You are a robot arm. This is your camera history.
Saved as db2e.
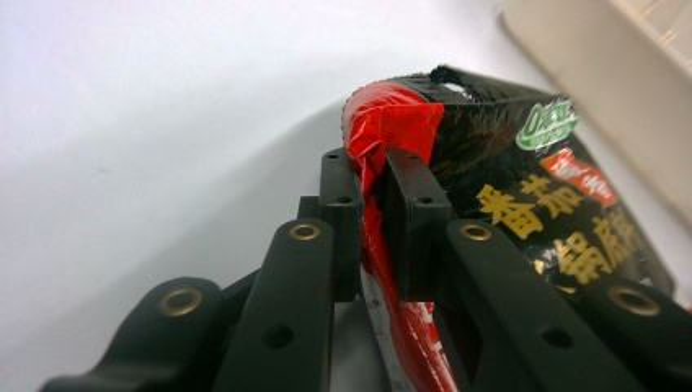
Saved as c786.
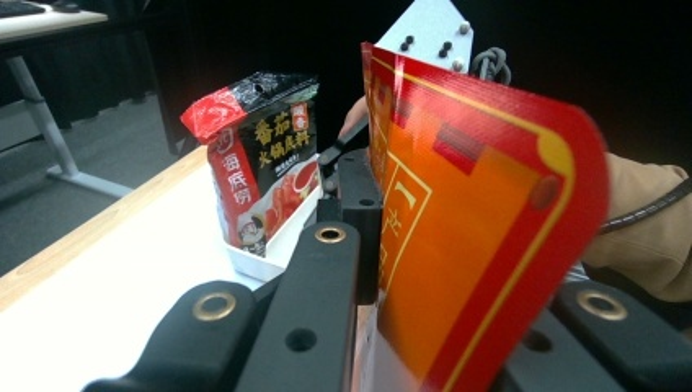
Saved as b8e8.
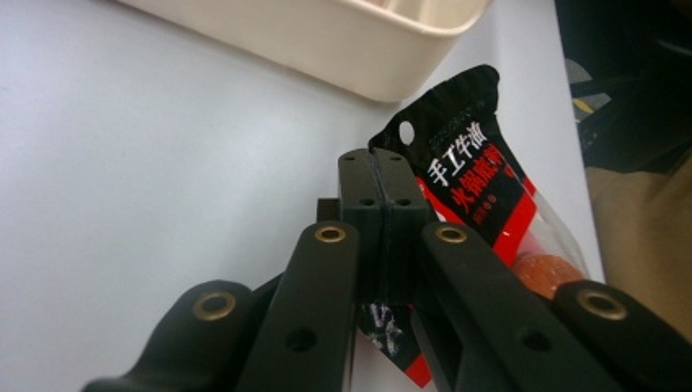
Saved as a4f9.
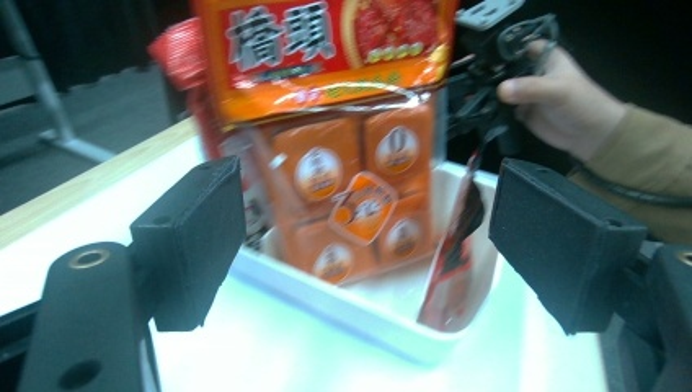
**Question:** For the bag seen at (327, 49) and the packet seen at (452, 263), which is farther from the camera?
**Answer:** packet

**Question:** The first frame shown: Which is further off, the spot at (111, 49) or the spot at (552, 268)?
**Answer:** spot at (111, 49)

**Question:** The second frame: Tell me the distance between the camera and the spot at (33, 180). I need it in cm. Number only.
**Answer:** 169.5

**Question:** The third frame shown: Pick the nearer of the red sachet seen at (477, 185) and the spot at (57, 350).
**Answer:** spot at (57, 350)

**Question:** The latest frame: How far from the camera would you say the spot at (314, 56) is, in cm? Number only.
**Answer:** 23.6

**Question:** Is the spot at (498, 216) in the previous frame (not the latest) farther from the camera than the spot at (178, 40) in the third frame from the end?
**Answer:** No

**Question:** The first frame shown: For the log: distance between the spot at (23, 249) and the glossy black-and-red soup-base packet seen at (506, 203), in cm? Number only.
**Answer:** 14.6

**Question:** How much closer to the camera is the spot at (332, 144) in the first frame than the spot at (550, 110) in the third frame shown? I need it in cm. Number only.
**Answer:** 8.1

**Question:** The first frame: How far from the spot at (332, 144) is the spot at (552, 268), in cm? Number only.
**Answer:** 8.9

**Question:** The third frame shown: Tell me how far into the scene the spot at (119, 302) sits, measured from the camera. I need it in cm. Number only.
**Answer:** 11.0

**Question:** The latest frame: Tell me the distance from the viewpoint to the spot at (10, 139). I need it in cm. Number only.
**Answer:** 162.7

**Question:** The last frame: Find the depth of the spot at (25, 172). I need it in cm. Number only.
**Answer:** 145.2

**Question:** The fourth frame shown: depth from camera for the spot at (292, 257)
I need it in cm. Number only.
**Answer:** 28.2

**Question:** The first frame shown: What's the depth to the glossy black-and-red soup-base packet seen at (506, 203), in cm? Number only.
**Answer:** 12.2

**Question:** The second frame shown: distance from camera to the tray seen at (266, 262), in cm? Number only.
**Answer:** 36.6

